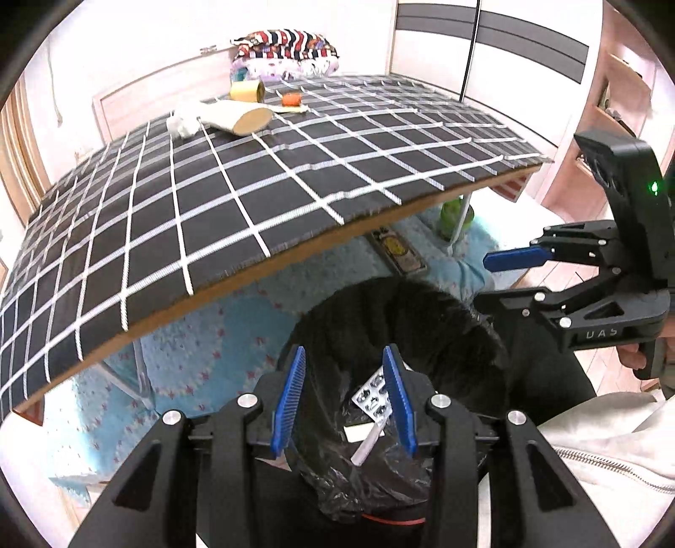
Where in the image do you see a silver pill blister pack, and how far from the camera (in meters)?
(373, 396), 0.345 meters

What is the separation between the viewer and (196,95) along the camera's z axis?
1.245m

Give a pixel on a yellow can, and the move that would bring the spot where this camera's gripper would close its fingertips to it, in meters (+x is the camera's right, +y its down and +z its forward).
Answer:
[246, 89], offset (-0.137, -0.313, 0.134)

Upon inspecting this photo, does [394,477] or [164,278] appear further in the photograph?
[394,477]

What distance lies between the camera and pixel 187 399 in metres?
0.329

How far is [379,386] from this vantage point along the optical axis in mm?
351

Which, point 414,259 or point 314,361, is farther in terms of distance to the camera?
point 414,259

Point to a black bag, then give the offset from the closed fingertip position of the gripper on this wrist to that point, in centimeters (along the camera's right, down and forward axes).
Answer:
(392,320), offset (5.8, 0.4, 17.6)

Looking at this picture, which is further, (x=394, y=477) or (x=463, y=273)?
(x=463, y=273)

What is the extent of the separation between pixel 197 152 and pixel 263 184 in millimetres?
126

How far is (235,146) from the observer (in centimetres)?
22.4

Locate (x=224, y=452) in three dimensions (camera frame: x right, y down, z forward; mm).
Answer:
(-32, 43, 53)

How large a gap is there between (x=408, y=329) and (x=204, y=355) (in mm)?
313

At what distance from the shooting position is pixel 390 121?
0.925 feet

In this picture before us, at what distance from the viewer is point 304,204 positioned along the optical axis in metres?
0.166

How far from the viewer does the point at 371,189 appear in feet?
0.594

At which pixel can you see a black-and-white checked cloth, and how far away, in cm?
(236, 186), 18.2 cm

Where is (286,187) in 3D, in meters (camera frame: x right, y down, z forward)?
(-0.043, -0.075, 0.179)

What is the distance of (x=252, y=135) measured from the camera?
9.48 inches

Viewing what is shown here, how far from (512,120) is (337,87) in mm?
1538

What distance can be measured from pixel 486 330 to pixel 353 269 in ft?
0.893
